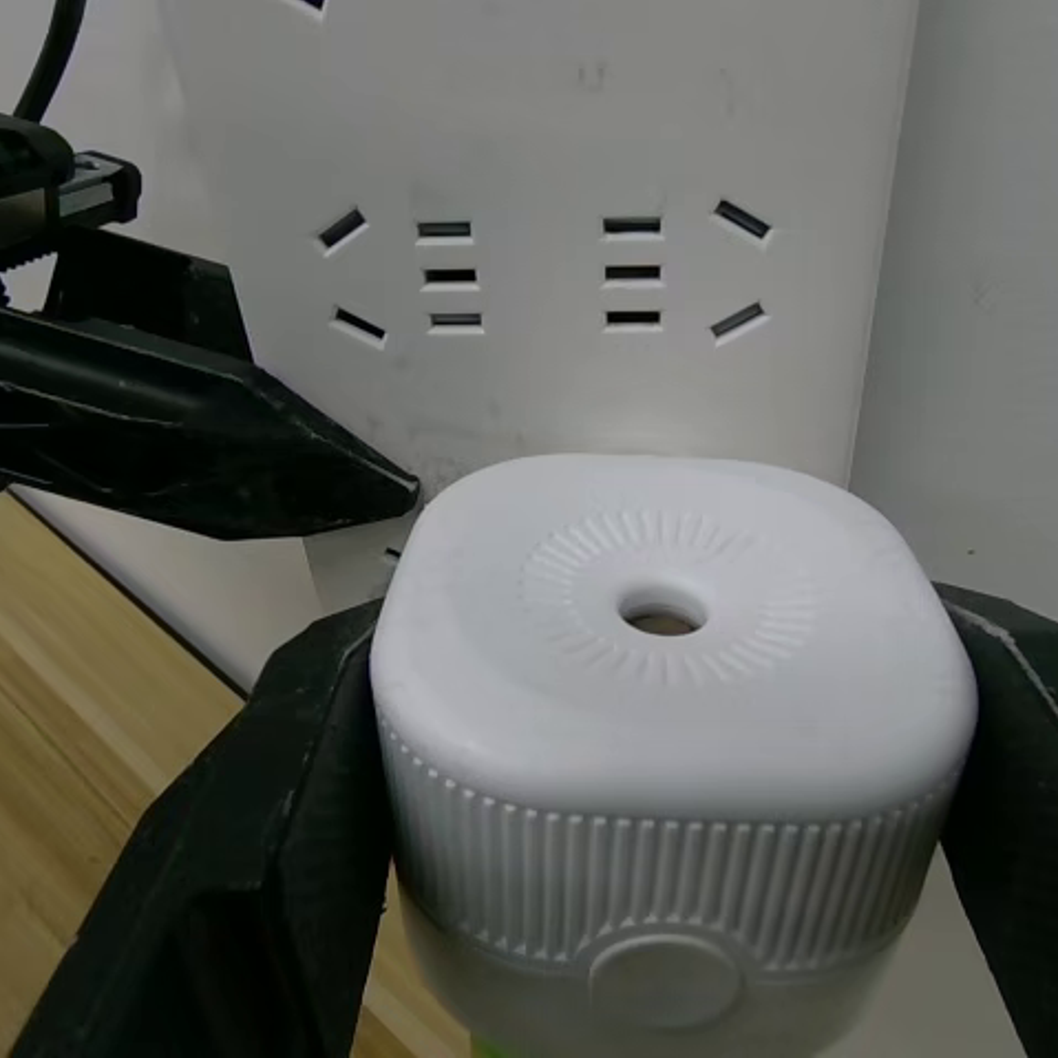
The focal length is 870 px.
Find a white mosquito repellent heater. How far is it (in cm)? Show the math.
Position in the image: (665, 659)
Edge pixels: (381, 742), (970, 742)
Span in the image = 970 - 381 = 589 px
Real span ≈ 4.9 cm
Depth = focal length * real span / span in the image = 870 * 4.9 / 589 = 7.2 cm
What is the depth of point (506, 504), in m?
0.098
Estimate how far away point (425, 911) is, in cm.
7.9
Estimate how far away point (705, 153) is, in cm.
10.0
